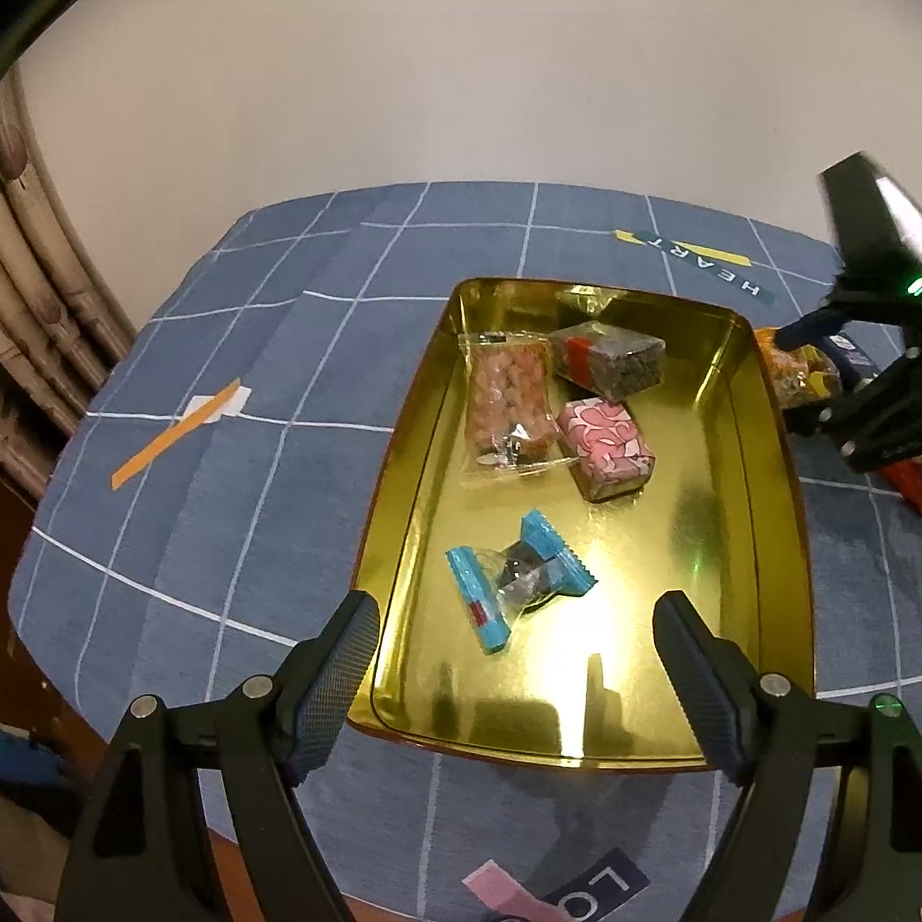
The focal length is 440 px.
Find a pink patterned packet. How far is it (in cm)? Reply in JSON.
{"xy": [608, 447], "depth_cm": 20.4}
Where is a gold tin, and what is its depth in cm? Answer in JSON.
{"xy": [779, 511], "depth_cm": 17.9}
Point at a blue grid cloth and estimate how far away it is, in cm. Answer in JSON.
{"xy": [250, 398], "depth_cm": 25.3}
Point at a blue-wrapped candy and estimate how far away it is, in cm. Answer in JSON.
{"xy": [516, 579], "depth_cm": 17.3}
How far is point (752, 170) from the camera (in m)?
0.347
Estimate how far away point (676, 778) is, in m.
0.150
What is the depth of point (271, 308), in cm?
31.4
